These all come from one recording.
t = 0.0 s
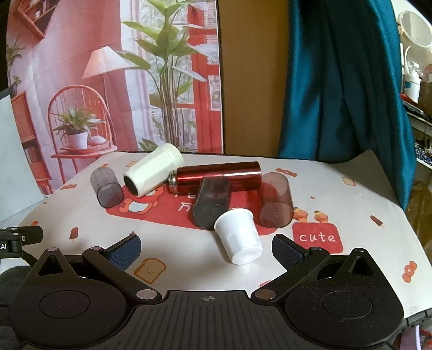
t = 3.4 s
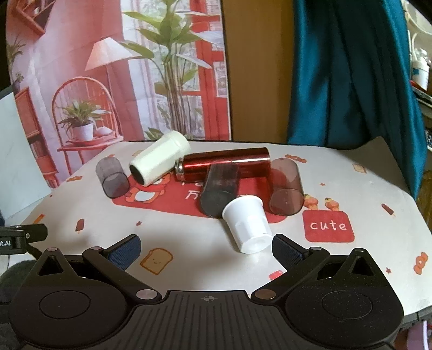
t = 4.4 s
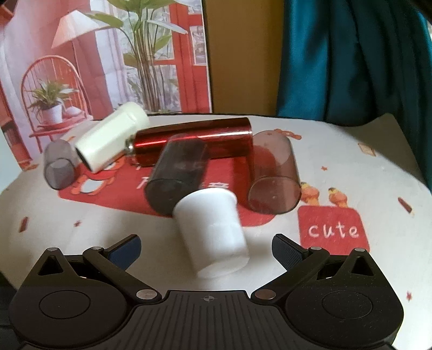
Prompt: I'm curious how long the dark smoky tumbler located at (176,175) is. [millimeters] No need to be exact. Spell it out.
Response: one hundred thirteen millimetres

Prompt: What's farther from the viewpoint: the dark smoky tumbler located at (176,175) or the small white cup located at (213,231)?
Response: the dark smoky tumbler

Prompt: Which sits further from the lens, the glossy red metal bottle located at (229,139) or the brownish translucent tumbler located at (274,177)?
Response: the glossy red metal bottle

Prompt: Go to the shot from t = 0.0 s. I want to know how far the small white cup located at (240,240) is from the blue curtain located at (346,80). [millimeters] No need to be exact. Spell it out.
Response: four hundred fifty-seven millimetres

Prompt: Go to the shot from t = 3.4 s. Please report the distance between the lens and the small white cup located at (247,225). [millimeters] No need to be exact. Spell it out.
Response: two hundred sixty-seven millimetres

